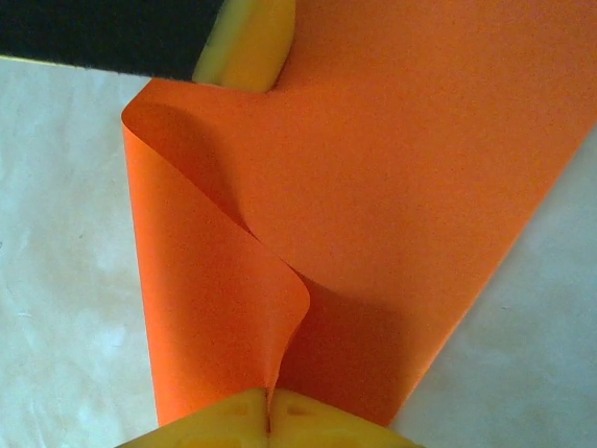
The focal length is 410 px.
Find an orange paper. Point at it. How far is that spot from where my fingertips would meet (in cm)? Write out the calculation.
Where the fingertips would meet: at (265, 410), depth: about 9.3 cm
Orange paper: at (420, 124), depth: about 8.1 cm
Forward = object depth - fingertip depth = 8.1 - 9.3 = -1.2 cm
Right of the fingertips: about 3.1 cm
Down from the fingertips: about -6.1 cm
Total distance = sqrt(forward^2 + right^2 + down^2) = sqrt((-1.2)^2 + 3.1^2 + (-6.1)^2) = 6.9 cm
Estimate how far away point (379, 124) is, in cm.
8.5
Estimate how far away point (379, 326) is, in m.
0.084
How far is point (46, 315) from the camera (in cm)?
13.9
